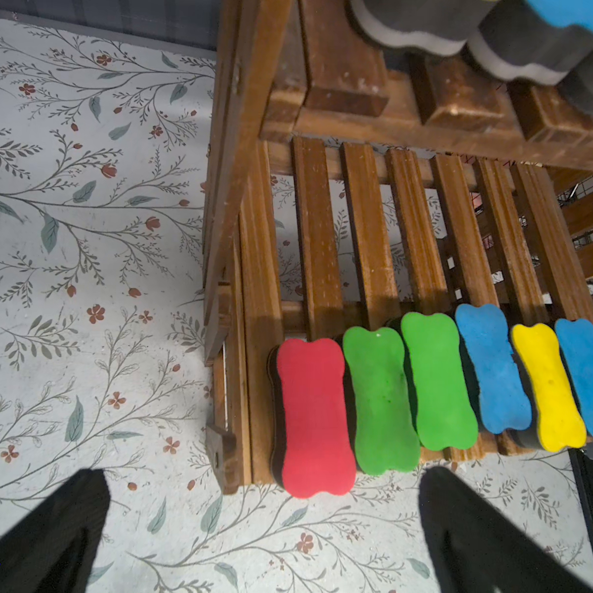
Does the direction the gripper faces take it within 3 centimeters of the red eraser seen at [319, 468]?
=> Nope
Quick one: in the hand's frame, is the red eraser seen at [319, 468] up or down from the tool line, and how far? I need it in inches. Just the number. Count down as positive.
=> 1.9
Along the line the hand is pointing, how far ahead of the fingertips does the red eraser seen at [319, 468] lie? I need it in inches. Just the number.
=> 1.6
